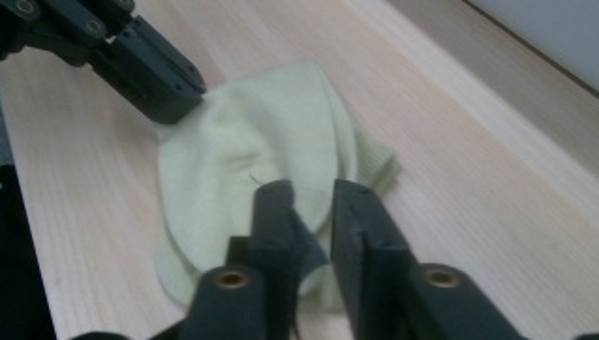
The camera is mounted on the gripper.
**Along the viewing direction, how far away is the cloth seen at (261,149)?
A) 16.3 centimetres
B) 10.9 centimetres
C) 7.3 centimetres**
A)

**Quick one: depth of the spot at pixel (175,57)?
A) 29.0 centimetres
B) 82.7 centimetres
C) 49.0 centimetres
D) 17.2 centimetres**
D)

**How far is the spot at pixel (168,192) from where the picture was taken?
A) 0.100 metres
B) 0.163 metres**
B)

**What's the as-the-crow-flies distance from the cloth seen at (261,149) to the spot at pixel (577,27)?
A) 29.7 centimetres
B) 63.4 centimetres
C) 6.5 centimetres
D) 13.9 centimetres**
D)

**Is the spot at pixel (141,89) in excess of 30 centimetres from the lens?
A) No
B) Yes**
A)

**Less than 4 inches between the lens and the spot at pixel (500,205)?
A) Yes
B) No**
B)

